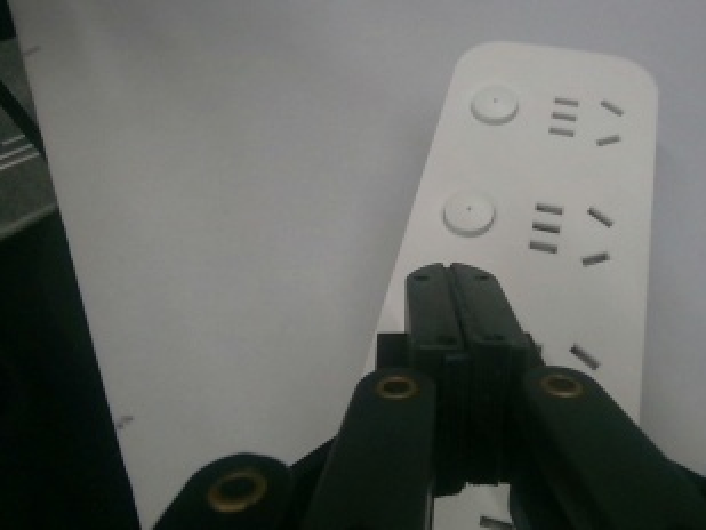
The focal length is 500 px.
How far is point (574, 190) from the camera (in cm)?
14.6
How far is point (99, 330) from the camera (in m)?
0.170
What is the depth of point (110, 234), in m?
0.188
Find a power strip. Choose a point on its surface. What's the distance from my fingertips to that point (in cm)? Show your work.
Where the fingertips would meet: at (431, 302), depth: about 11.2 cm
Power strip: at (549, 172), depth: about 14.9 cm
Ahead = object depth - fingertip depth = 14.9 - 11.2 = 3.7 cm
Right of the fingertips: about 3.8 cm
Down from the fingertips: about -3.7 cm
Total distance = sqrt(ahead^2 + right^2 + down^2) = sqrt(3.7^2 + 3.8^2 + (-3.7)^2) = 6.5 cm
